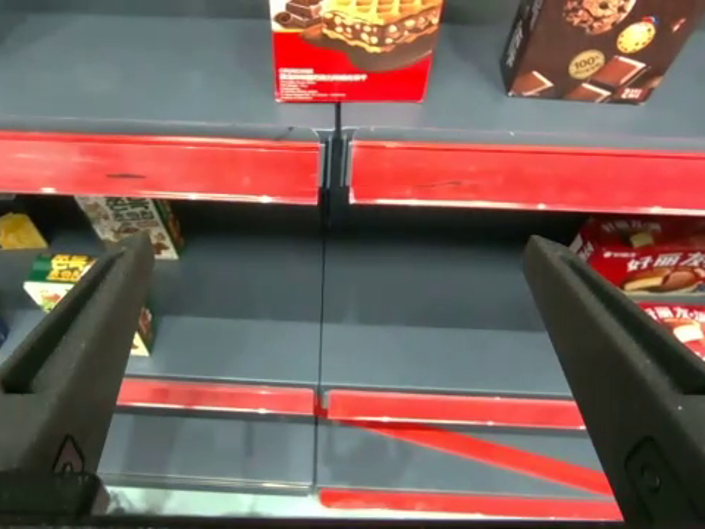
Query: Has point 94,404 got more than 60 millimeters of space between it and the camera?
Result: yes
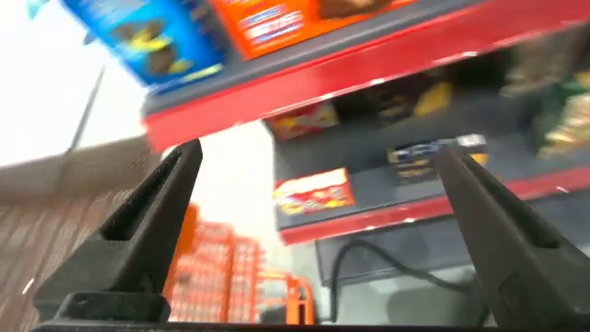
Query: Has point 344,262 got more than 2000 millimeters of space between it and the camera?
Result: no
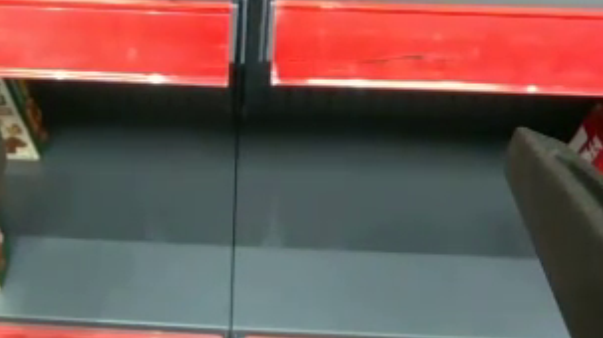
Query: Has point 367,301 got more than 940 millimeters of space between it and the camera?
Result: no
